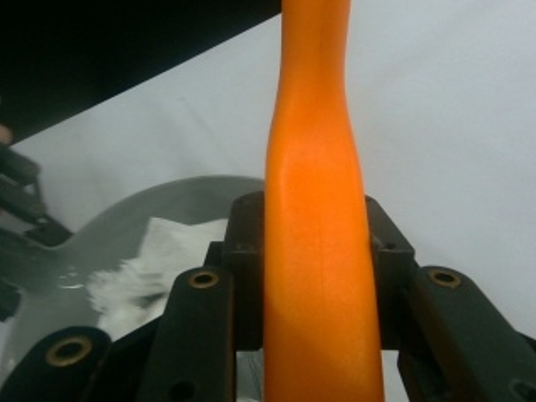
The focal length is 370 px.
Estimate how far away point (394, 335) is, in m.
0.078
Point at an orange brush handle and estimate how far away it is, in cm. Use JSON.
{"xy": [322, 344], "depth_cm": 6.8}
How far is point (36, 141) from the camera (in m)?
0.318
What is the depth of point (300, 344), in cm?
6.9
